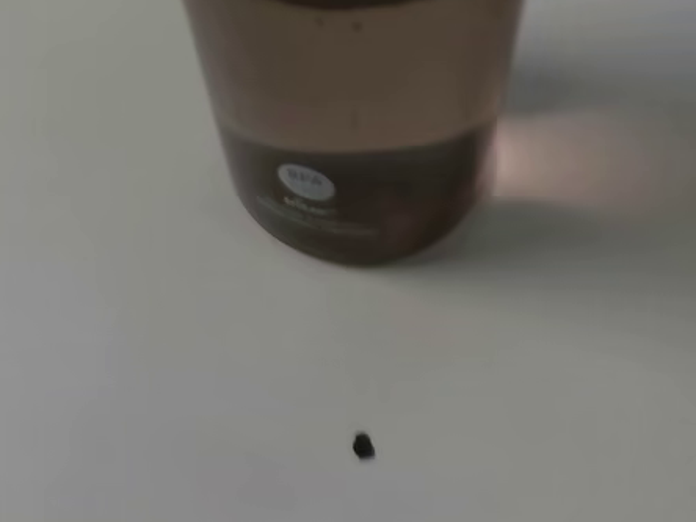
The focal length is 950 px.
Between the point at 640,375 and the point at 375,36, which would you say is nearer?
the point at 375,36

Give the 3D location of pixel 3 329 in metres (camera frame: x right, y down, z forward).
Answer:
(-0.086, 0.017, 0.237)

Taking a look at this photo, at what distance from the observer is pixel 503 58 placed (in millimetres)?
194

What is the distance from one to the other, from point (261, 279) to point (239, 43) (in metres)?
0.084

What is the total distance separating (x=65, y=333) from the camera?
0.774 ft

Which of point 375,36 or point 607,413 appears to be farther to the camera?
point 607,413

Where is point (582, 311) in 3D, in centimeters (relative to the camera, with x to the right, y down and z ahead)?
(5.7, 1.2, 23.8)

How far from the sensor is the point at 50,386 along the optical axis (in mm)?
229

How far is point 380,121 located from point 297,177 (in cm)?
3.0

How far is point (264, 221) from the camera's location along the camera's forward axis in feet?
0.795

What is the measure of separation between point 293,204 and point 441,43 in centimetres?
6.4

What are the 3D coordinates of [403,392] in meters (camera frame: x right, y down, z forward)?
(0.013, 0.031, 0.228)

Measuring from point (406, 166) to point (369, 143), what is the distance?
0.015 metres

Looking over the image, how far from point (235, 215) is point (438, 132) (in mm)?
74

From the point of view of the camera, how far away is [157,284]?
0.795 ft

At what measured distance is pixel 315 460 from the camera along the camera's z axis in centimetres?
22.0

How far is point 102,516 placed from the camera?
0.700 feet

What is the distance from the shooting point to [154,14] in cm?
28.7

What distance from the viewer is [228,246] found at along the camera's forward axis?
24.8 centimetres

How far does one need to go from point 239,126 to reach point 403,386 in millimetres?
74
